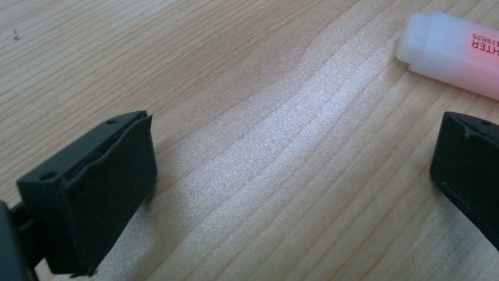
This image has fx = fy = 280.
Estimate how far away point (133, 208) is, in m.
0.07
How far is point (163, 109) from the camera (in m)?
0.10
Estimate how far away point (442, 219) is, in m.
0.09
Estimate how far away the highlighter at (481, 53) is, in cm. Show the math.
Real size ≈ 2.4 cm
Endpoints: (470, 90), (490, 29)
Apparent size = sqrt((490 - 470)^2 + (90 - 29)^2) = 64 px
Distance from the camera = focal length * real size / apparent size = 280 * 2.4 / 64 = 10.5 cm
